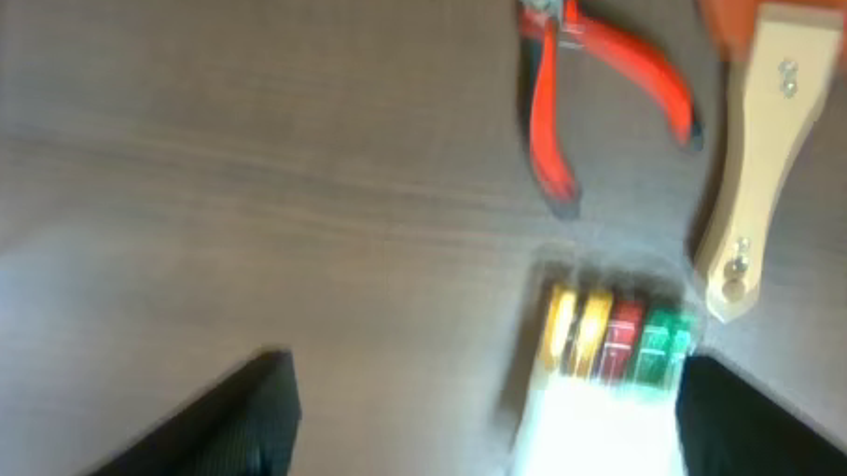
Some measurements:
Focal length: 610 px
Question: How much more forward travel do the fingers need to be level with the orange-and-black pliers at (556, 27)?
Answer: 6.7 inches

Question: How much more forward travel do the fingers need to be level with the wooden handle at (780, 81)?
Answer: 6.4 inches

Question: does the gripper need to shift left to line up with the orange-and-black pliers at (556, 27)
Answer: no

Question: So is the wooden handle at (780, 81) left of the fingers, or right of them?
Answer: right

